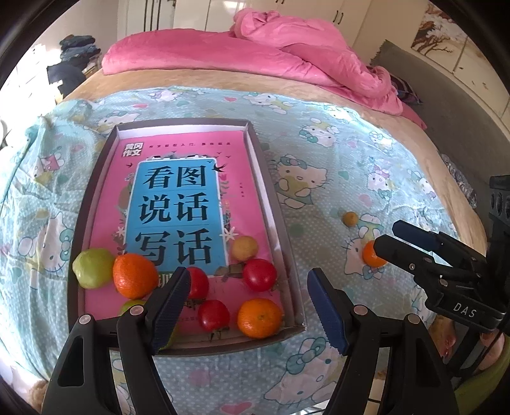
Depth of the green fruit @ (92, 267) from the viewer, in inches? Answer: 5.1
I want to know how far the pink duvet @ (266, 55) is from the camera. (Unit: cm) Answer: 53.1
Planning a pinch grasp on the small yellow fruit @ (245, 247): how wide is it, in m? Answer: 0.027
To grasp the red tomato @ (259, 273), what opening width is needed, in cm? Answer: 3.2
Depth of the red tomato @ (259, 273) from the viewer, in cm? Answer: 17.6
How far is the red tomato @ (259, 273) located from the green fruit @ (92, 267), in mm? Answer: 156
